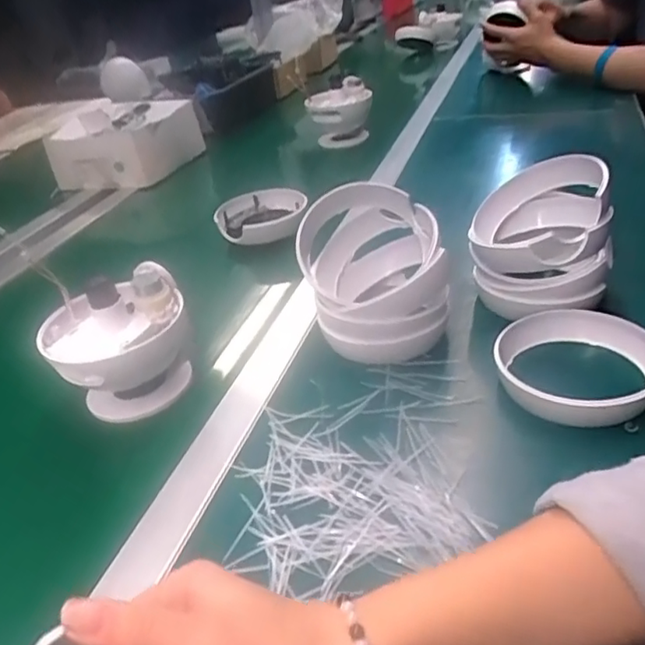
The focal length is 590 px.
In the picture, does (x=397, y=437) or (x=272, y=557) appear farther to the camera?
(x=397, y=437)

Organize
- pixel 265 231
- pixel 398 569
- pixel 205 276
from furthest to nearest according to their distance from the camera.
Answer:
pixel 205 276 → pixel 265 231 → pixel 398 569

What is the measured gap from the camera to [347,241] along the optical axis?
1.883 ft

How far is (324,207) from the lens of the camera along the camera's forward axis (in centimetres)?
52.6

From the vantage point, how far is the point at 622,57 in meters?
1.03

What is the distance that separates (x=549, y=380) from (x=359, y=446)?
18.1 cm

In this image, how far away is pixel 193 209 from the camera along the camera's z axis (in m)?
0.97

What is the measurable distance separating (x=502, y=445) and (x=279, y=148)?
3.756ft

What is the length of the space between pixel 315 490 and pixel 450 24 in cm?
139.1

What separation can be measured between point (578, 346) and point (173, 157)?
0.71 metres

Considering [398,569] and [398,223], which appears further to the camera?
[398,223]

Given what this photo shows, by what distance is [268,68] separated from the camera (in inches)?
47.95

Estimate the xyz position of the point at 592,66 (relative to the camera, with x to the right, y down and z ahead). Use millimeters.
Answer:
(534, -507, 1178)

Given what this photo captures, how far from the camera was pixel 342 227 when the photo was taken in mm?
562

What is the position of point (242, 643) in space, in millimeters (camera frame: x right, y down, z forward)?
(-28, 113, 209)

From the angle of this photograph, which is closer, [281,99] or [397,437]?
[397,437]

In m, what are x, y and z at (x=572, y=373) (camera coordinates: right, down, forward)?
(0.207, 0.042, 0.493)

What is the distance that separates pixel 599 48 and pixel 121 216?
0.92 m

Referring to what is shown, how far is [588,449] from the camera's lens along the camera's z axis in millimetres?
406

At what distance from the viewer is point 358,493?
394 millimetres

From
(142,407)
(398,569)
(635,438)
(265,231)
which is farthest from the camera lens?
(265,231)

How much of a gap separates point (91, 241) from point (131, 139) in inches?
7.35

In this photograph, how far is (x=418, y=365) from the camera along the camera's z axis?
0.50 meters
